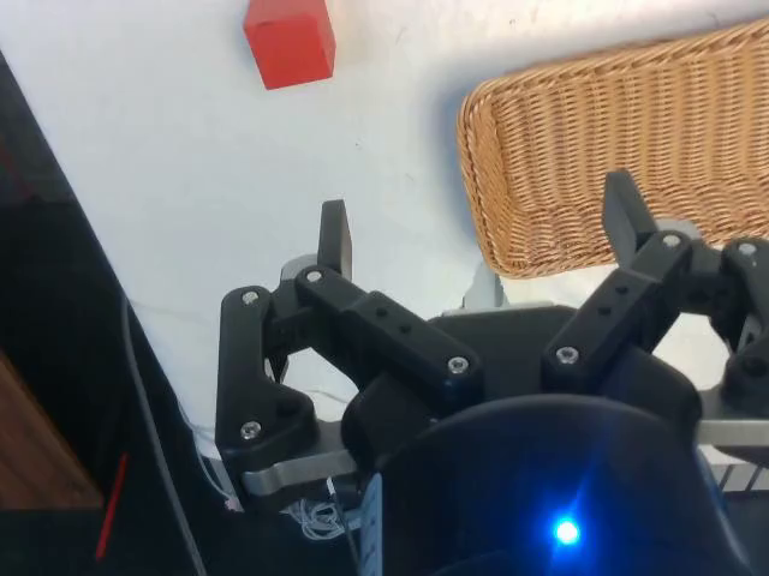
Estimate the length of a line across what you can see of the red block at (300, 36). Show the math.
Real size ≈ 5.9 cm
Endpoints: (251, 46), (331, 31)
Size in pixels = √((331 − 251)² + (46 − 31)²) = 81 px
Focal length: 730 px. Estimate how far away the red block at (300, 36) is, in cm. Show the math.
Distance = focal length × real size ÷ size in pixels = 730 × 5.9 ÷ 81 = 53.2 cm
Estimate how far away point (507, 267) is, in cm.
63.4
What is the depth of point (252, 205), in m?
0.668
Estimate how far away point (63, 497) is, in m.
1.159
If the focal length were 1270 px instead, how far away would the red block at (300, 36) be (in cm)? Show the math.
Distance = focal length × real size ÷ size in pixels = 1270 × 5.9 ÷ 81 = 92.5 cm
